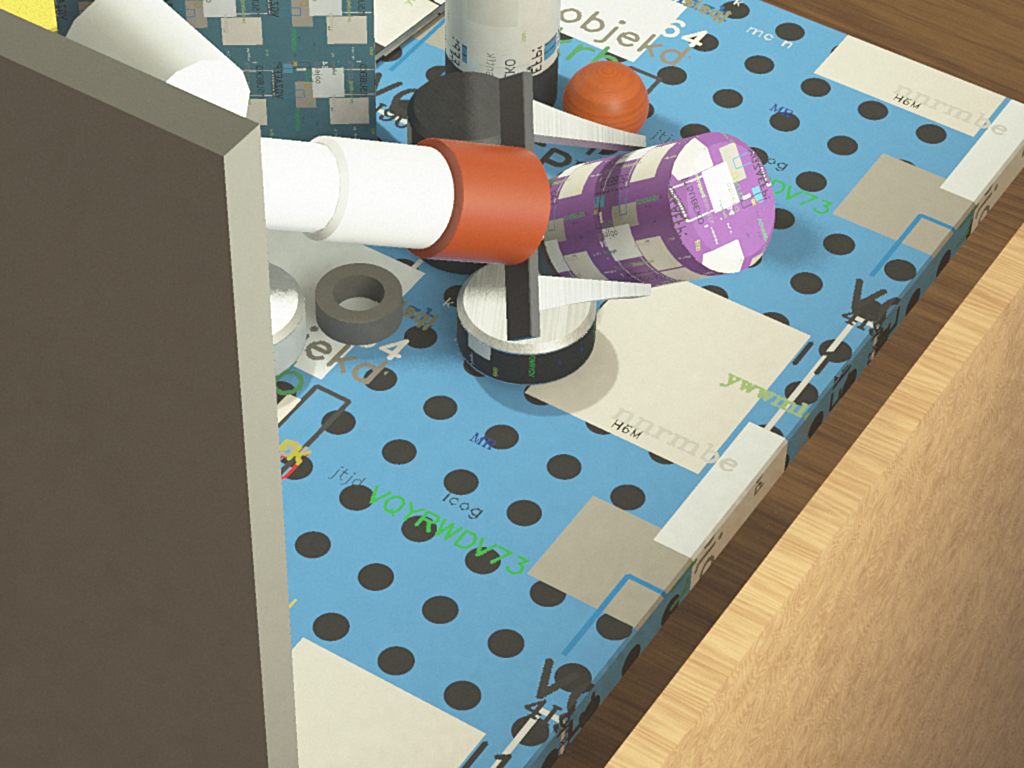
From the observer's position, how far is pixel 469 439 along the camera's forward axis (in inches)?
64.41

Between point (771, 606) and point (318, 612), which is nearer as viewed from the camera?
point (771, 606)

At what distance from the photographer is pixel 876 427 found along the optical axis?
1.350 m

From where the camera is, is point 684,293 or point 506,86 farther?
point 684,293

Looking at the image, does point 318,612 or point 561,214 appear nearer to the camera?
point 561,214

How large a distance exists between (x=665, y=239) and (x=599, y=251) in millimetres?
50

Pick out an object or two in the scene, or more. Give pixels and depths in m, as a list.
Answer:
- jar [660, 214]: 1.343 m

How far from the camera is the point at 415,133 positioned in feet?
5.483

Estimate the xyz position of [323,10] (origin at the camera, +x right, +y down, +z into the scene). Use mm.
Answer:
(-116, -231, 1704)

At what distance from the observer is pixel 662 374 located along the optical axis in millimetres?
1677

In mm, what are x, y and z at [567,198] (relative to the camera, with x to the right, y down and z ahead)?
(28, -94, 1403)

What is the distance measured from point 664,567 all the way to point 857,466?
0.258 meters

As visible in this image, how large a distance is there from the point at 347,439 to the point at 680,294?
0.240 meters

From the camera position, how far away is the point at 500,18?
5.813 ft

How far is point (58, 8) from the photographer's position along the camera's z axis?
1694 millimetres

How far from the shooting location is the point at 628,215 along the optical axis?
1.362 metres

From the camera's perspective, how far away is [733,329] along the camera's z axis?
5.597ft

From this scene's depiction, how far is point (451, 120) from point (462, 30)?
0.140m
